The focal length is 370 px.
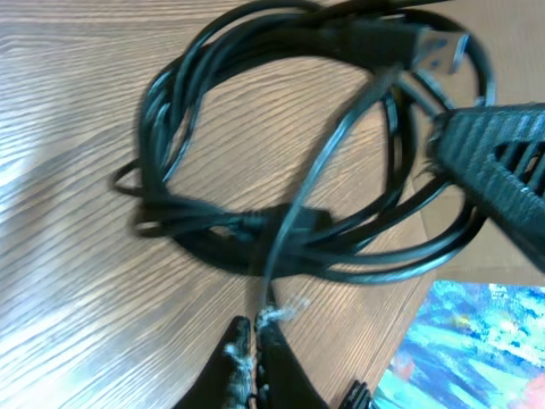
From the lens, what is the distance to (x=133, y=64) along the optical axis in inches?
14.27

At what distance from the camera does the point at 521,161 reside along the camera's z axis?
0.107 meters

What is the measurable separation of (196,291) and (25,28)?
28.6 centimetres

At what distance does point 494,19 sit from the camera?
0.630 m

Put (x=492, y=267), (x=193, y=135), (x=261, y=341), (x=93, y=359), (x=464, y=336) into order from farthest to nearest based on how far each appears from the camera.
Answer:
(x=464, y=336)
(x=492, y=267)
(x=193, y=135)
(x=93, y=359)
(x=261, y=341)

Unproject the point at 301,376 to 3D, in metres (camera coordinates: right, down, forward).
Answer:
(0.005, 0.030, 0.064)

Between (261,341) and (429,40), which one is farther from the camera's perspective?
(429,40)

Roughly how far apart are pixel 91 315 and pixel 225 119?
25.9cm

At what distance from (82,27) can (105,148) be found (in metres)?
0.111

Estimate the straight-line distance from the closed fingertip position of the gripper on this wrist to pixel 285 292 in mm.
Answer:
413

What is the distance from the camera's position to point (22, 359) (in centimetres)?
27.2

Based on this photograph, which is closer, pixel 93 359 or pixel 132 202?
pixel 93 359

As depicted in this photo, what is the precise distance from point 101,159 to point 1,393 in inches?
7.81

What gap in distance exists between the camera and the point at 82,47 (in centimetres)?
32.6

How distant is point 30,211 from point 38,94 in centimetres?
9.7

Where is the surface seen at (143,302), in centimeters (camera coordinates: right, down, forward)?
(-12.4, 9.4, 34.9)

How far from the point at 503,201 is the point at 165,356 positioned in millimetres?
342

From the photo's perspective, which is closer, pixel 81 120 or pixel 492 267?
pixel 81 120

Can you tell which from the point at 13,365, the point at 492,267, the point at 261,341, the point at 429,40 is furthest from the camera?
the point at 492,267

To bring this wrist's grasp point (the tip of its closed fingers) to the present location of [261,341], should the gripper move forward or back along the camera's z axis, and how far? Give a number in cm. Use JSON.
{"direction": "back", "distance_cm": 1.8}

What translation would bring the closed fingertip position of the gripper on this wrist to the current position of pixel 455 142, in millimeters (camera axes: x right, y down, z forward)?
(57, -51, 12)

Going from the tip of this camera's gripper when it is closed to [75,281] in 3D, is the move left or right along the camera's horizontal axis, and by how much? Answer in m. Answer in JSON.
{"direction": "left", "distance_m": 0.162}

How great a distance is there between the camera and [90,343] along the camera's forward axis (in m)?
0.310

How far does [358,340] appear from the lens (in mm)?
619

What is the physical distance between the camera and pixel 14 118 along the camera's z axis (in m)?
0.282

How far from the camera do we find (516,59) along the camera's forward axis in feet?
2.087

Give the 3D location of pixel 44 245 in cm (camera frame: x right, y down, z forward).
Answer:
(-18.5, 3.4, 29.1)
